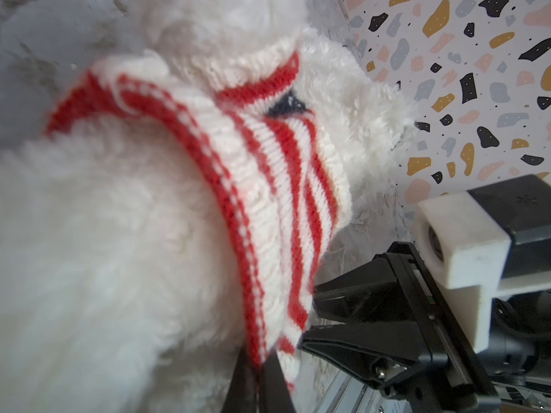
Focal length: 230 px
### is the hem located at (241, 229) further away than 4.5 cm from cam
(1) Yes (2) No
1

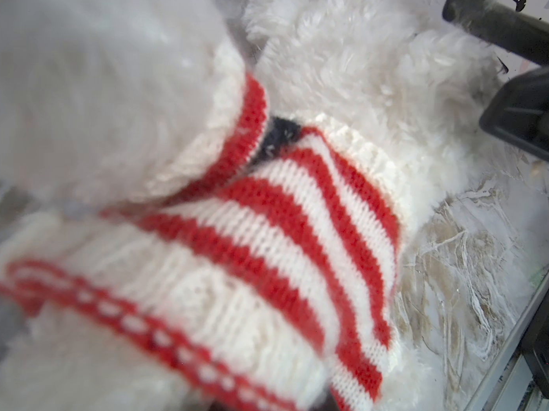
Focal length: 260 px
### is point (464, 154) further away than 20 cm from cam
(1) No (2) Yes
1

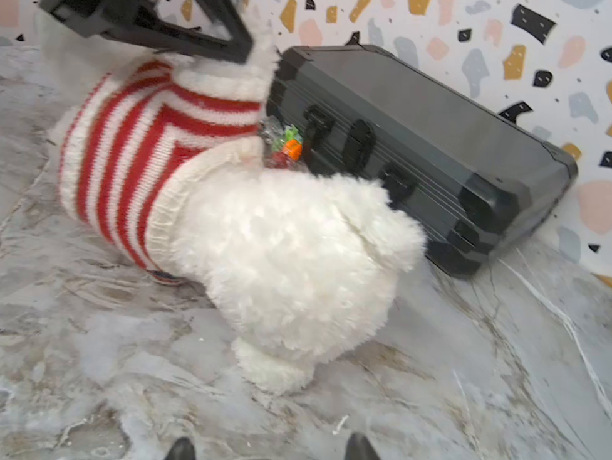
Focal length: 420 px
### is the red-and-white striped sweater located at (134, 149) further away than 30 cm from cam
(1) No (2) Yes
1

